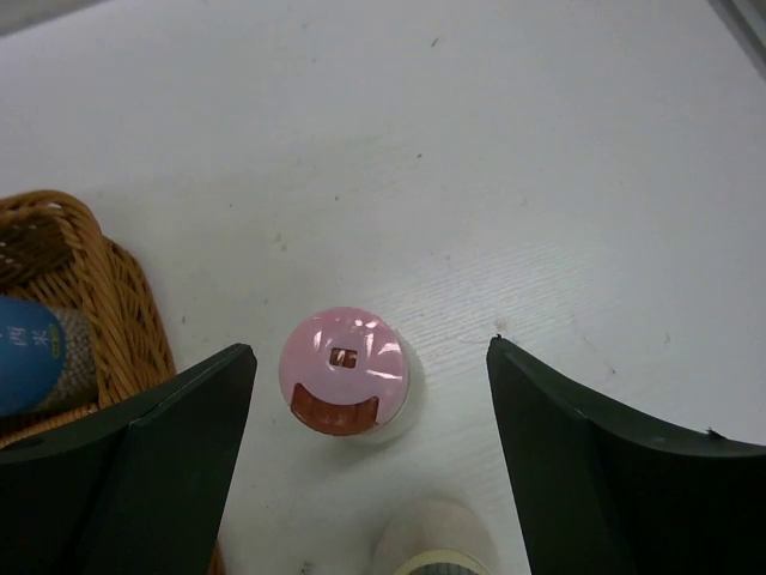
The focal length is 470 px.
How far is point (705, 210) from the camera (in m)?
0.288
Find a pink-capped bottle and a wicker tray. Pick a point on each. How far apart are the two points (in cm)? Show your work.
Pink-capped bottle: at (345, 375), depth ~ 16.9 cm
Wicker tray: at (87, 301), depth ~ 23.1 cm
Gap across the image ~ 13.6 cm
Depth gap = 23.1 - 16.9 = 6.2 cm
Distance = sqrt(gap across the image**2 + depth gap**2) = sqrt(13.6**2 + 6.2**2) = 14.9 cm
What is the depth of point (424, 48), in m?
0.331
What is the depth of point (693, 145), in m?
0.299
